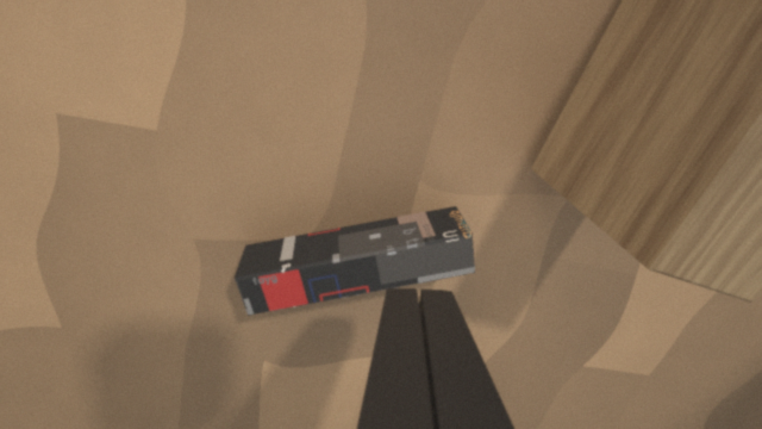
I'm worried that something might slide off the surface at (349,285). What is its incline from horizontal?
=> 0 deg
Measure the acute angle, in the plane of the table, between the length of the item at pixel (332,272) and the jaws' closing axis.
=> 11 deg
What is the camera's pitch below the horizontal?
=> 64 deg
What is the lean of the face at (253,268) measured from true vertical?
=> 1 deg
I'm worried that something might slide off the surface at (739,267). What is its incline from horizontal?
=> 0 deg
